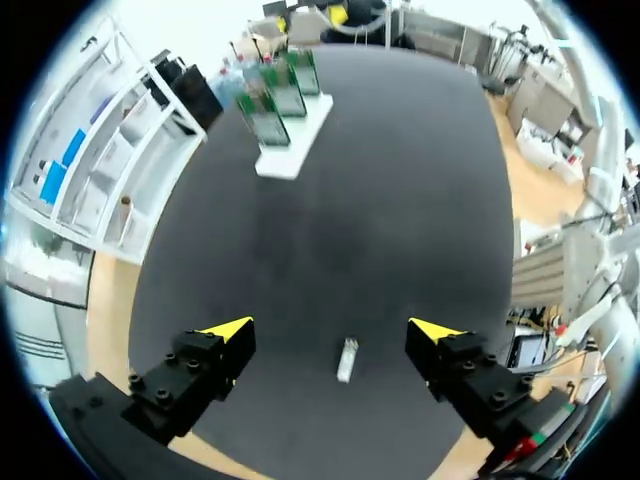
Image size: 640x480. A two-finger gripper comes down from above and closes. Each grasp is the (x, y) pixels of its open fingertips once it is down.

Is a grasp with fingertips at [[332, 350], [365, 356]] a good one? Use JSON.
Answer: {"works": true}

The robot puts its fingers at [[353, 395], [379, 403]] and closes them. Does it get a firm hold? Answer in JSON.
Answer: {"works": false, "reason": "misses"}

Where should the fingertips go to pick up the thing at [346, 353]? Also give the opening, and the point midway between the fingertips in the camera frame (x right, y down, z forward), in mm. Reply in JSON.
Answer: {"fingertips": [[335, 355], [360, 361]], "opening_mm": 33, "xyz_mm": [22, 144, 236]}

